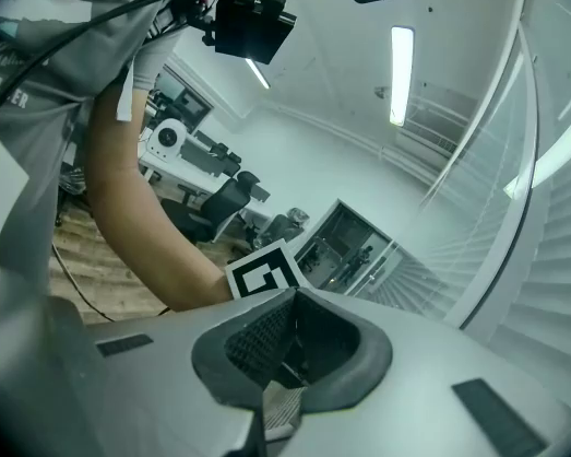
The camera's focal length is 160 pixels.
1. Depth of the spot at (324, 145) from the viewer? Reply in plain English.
From where the picture was taken, the spot at (324, 145) is about 3395 mm away.
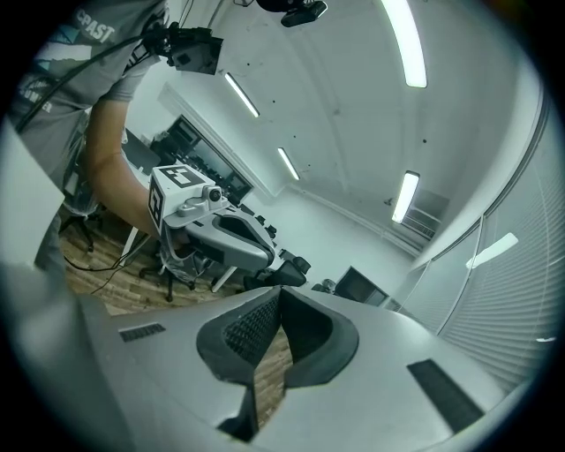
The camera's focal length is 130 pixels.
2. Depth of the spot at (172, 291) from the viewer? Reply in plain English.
From where the picture was taken, the spot at (172, 291) is about 1231 mm away.
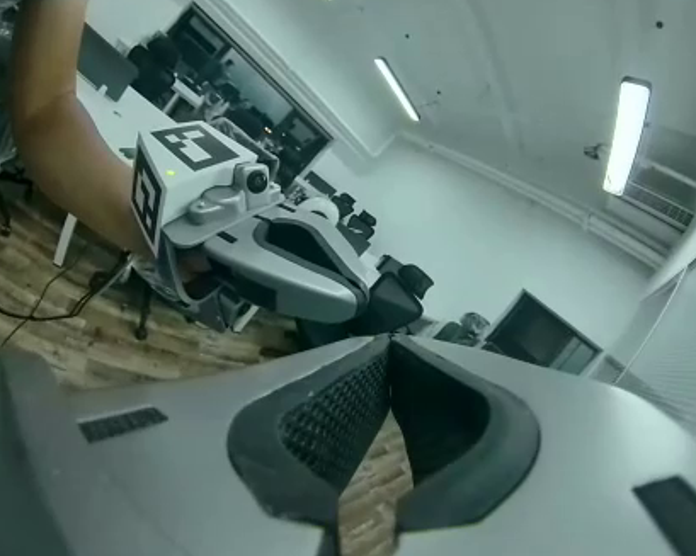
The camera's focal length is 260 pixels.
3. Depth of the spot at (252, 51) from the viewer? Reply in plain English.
From where the picture was taken, the spot at (252, 51) is about 3039 mm away.
